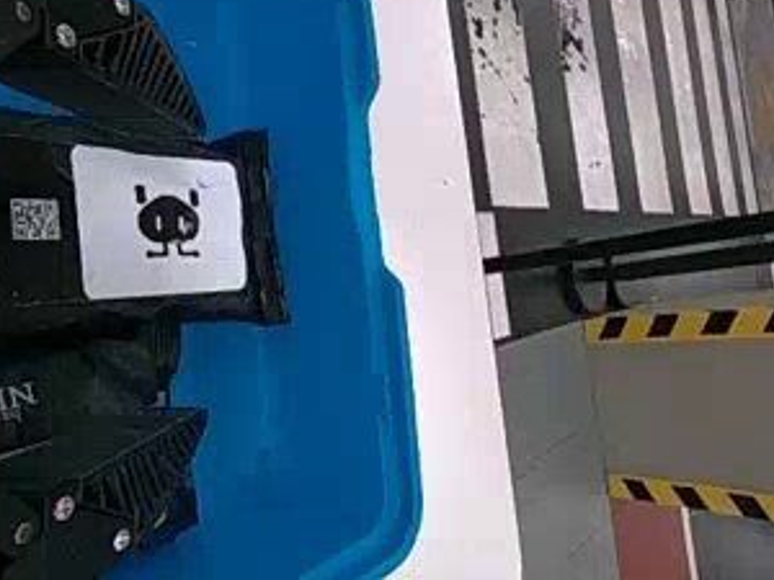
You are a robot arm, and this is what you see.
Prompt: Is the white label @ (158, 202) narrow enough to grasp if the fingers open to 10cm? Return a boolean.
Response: True

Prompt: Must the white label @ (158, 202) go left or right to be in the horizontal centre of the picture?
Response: Right

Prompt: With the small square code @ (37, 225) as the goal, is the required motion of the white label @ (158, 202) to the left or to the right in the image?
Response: Left

